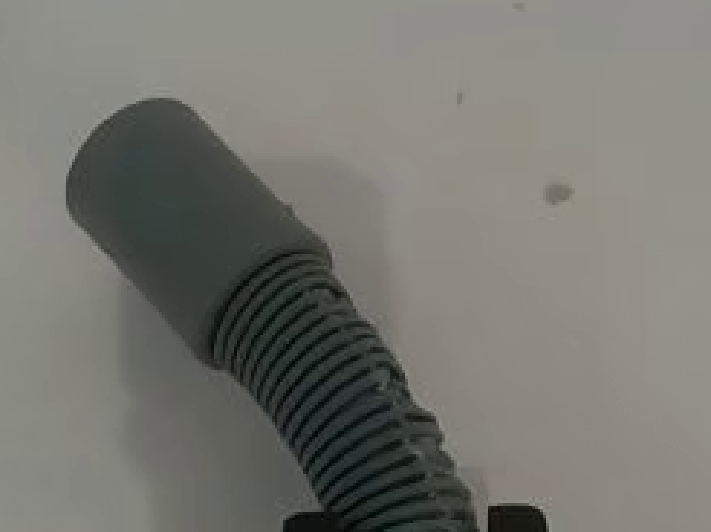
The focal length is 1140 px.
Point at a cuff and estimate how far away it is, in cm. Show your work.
Location: (171, 206)
Endpoints: (127, 275), (246, 166)
Size in pixels = √((246 - 127)² + (275 - 166)²) = 161 px
Physical size ≈ 2.5 cm
Depth = focal length × physical size / size in pixels = 1140 × 2.5 / 161 = 17.7 cm
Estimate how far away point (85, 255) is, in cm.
18.7
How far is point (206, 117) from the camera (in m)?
0.20
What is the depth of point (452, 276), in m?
0.19
